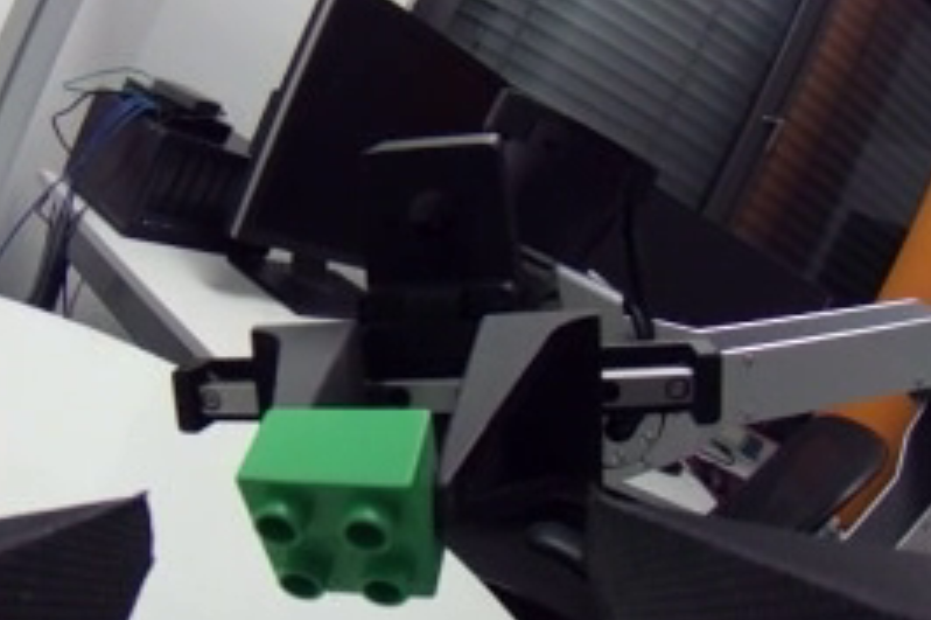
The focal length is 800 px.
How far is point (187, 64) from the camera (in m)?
2.116
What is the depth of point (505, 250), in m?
0.240
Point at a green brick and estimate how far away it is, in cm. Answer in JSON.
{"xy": [337, 506], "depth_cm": 13.0}
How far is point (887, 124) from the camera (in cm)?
266.0
